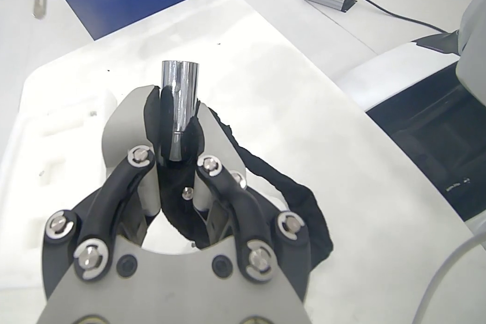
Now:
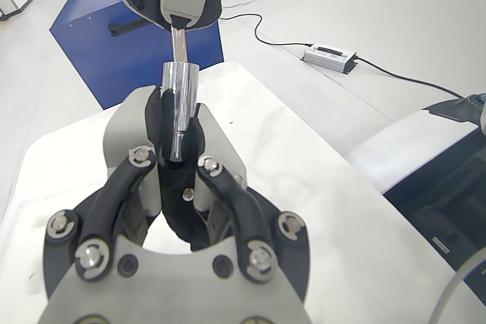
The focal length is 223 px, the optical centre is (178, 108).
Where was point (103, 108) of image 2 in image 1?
[95, 39]
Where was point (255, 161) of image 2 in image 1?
[240, 75]
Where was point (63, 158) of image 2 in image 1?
[61, 84]
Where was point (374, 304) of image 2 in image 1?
[333, 180]
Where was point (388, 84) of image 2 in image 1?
[385, 23]
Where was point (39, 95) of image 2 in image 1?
[30, 42]
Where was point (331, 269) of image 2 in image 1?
[298, 154]
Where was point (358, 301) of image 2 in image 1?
[320, 178]
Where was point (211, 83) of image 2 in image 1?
[202, 9]
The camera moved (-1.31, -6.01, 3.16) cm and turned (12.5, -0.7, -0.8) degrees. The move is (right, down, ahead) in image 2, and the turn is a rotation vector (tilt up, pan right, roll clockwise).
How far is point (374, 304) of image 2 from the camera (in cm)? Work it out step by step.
In image 1: (333, 180)
Lens distortion: too large to triangulate
Depth ≈ 21.2 cm
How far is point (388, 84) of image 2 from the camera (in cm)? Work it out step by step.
In image 1: (385, 23)
Lens distortion: too large to triangulate
Depth ≈ 115.8 cm
